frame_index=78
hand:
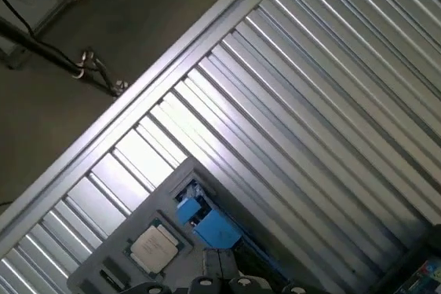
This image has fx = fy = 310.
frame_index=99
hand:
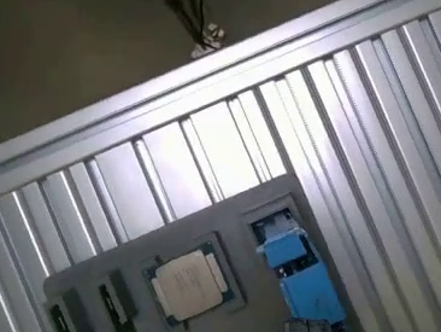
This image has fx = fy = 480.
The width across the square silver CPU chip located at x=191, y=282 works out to 4.8 centimetres.
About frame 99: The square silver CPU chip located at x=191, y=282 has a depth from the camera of 33.7 centimetres.
